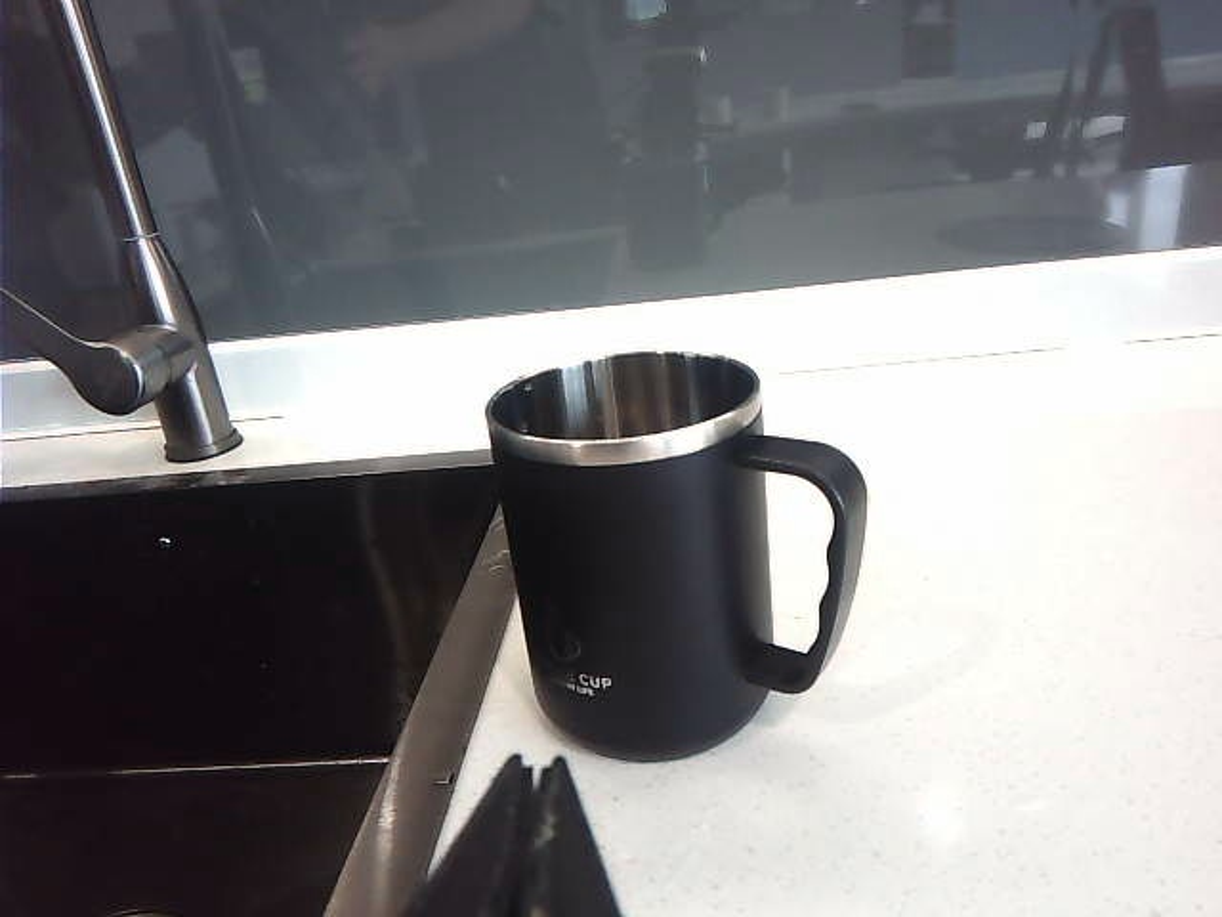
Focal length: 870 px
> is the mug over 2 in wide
yes
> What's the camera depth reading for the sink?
20.9 in
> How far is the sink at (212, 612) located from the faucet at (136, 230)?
9.4 in
